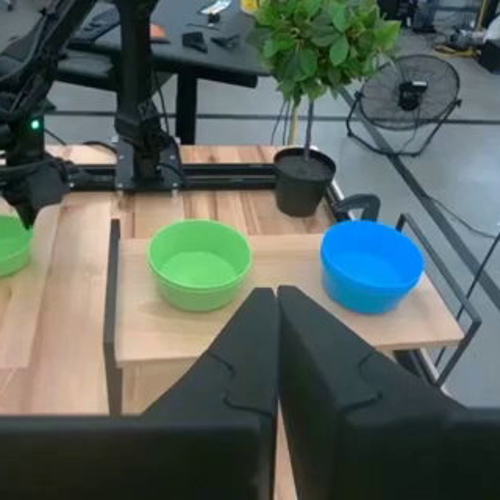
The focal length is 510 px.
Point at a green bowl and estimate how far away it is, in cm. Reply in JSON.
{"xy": [199, 250], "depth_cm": 63.2}
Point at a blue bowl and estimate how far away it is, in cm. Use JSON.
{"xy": [369, 255], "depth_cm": 63.1}
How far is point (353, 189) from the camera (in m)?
2.582
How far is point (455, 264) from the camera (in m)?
2.173
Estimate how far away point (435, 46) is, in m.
4.539
